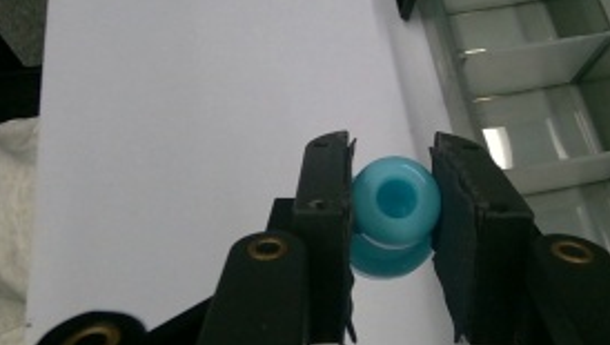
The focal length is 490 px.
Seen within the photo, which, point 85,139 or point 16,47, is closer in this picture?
point 85,139

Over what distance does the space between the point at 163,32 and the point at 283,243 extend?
8.29 inches

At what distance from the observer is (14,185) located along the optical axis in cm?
33.3

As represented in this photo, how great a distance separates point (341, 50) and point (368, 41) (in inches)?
0.56

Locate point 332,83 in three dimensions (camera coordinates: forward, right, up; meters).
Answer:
(0.230, 0.014, 0.043)

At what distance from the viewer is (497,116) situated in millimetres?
215

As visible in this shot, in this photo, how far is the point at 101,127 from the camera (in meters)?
0.235

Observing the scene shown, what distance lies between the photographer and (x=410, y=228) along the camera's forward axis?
0.271 feet

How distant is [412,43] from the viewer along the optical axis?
233mm

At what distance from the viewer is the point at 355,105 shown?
226 millimetres

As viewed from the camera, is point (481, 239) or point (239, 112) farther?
point (239, 112)

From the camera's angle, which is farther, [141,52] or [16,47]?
[16,47]

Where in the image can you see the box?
[595,81]

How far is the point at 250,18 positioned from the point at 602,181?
183 millimetres

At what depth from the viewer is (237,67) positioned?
0.781 ft

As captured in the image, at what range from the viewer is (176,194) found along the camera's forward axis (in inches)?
8.70

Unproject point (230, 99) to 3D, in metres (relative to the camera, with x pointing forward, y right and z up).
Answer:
(0.233, -0.035, 0.035)
